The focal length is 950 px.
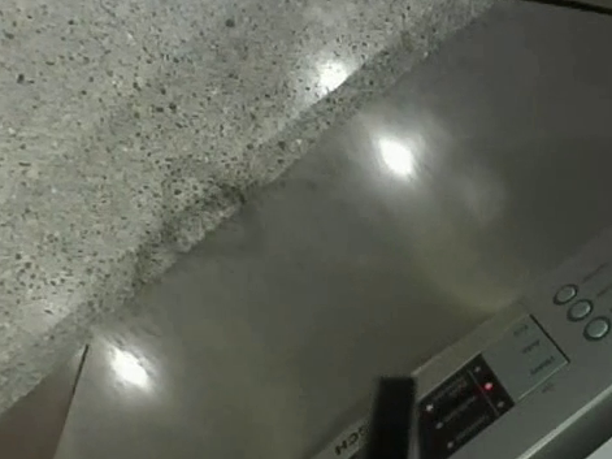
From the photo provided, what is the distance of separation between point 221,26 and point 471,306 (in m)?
0.660

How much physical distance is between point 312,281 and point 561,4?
14.25 inches

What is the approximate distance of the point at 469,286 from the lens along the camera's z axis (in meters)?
0.555

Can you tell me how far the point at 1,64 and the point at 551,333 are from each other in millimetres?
840

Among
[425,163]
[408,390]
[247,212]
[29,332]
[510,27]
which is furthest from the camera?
[29,332]

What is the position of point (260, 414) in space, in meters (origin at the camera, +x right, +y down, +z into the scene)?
(-0.029, 0.120, 0.626)

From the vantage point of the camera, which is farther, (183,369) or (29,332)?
(29,332)

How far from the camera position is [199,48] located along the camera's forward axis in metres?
1.111

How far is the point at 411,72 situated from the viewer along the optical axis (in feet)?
3.508

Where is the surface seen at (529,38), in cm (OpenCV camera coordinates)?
(20.2, -17.3, 85.4)

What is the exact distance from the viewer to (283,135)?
1145 mm

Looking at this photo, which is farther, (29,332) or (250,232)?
(29,332)

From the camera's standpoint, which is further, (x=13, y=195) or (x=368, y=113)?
(x=13, y=195)

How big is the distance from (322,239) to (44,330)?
50.1 centimetres

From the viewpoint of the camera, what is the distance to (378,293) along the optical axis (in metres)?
0.645

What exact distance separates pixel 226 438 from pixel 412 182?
0.268m

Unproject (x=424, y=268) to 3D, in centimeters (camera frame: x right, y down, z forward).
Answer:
(7.8, 2.6, 62.3)

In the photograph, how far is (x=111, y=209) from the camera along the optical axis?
1.156 meters

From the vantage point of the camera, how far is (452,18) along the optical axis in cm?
112.2

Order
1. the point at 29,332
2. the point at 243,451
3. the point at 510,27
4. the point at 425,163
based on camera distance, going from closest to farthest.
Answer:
the point at 243,451 < the point at 425,163 < the point at 510,27 < the point at 29,332

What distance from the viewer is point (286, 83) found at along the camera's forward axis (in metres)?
1.129

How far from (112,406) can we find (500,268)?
45.1 cm

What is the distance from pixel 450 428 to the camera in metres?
0.409
